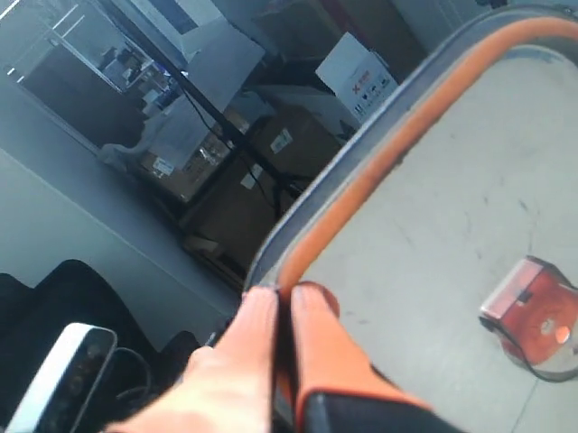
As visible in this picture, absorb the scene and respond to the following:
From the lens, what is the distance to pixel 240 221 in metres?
1.87

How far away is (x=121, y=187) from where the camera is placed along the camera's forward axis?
207.7 centimetres

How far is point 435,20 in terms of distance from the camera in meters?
1.58

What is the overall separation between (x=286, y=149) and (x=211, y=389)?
6.205 feet

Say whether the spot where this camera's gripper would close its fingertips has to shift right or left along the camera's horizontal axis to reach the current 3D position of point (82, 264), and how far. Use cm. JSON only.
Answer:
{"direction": "left", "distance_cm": 56.2}

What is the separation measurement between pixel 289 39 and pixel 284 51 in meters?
0.10

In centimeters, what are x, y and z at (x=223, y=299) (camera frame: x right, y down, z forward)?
(-25.9, 40.9, 180.0)

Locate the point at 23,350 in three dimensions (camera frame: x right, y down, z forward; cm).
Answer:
(-74.7, 43.1, 126.7)

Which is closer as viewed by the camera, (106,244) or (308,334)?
(308,334)

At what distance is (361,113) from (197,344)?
3.432 feet

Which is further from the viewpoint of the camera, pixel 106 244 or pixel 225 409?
pixel 106 244

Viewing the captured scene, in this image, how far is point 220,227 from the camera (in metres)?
1.89

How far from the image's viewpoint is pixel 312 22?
6.045ft

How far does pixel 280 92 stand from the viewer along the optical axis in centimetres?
202.9

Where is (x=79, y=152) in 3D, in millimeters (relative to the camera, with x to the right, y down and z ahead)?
(-934, -203, 2016)

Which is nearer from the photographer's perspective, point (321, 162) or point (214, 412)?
point (214, 412)

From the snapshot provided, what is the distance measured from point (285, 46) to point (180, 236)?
1.01m

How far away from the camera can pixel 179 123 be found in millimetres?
1887

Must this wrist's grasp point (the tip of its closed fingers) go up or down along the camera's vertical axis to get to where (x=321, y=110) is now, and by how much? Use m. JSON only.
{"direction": "up", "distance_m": 0.403}

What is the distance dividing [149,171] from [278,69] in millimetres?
777

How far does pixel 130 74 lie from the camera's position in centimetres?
255.8

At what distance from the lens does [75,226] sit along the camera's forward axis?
1.42 meters

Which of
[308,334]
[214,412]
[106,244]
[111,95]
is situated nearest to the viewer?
[214,412]

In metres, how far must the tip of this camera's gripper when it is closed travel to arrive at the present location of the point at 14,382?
1.49

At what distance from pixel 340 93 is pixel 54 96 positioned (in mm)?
1505

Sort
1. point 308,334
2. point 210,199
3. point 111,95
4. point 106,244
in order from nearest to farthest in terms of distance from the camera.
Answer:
point 308,334
point 106,244
point 210,199
point 111,95

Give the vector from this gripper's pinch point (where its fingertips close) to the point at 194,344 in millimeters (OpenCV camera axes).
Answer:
(-231, 333, 994)
